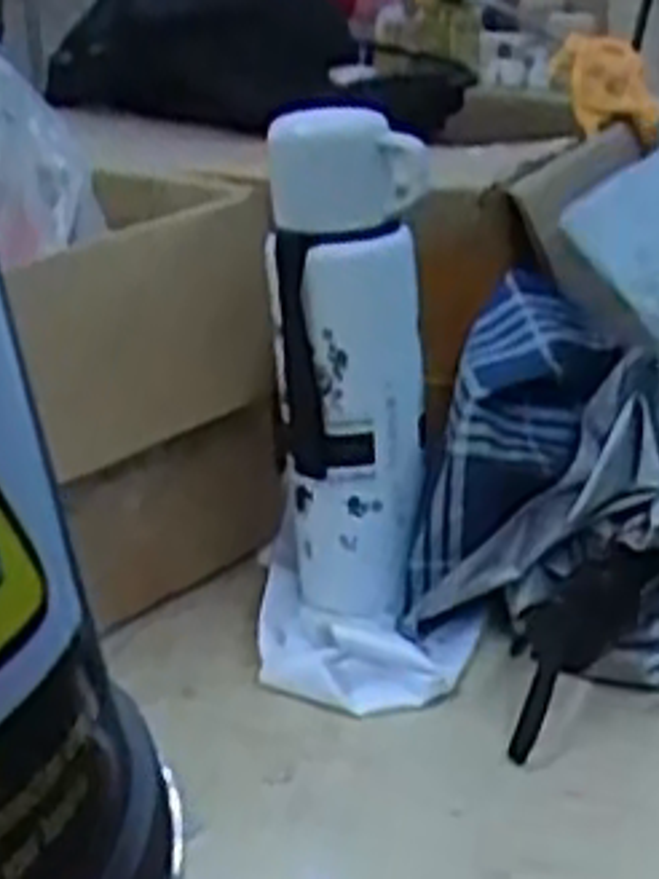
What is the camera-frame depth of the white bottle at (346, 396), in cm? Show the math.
Edges: (346, 108), (342, 618)
Real span parallel to the image plane: about 25.4 cm
Apparent span = sqrt((346 - 342)^2 + (618 - 108)^2) = 510 px
Focal length: about 1520 px
Depth = focal length * real span / apparent span = 1520 * 25.4 / 510 = 75.7 cm
